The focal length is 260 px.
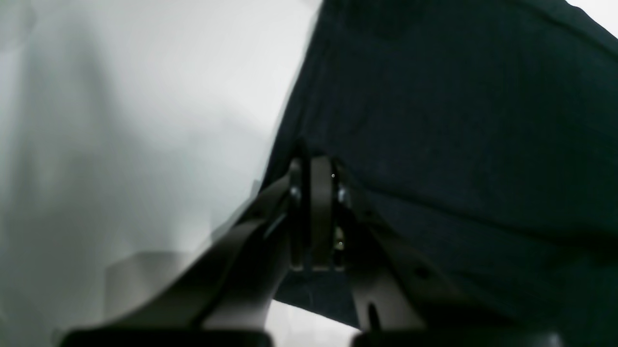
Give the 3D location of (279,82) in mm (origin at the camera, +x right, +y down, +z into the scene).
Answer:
(-25, -68, 189)

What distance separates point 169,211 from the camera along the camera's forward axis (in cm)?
16.3

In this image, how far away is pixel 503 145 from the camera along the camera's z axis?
0.201 meters

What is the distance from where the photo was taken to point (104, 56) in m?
0.187

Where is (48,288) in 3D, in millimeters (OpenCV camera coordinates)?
(-155, 66, 150)

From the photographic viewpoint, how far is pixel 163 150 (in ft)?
0.566

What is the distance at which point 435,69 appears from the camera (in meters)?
0.208

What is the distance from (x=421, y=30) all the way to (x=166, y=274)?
0.844 feet

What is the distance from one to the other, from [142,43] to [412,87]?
0.670ft

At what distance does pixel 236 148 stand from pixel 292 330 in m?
0.117

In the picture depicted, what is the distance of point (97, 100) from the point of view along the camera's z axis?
17.9 centimetres

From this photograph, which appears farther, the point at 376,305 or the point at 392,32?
the point at 392,32

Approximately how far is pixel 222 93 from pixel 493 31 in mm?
230

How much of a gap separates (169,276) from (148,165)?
0.072 meters

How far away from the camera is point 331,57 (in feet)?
0.667

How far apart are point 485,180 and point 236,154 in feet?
0.593

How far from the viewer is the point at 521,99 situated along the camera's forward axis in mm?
211

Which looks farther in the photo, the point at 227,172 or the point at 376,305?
the point at 227,172

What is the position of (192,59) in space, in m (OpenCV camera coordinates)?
(-0.088, -0.085, 0.190)

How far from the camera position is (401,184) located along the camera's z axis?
0.186 metres

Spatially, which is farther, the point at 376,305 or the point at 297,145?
the point at 297,145
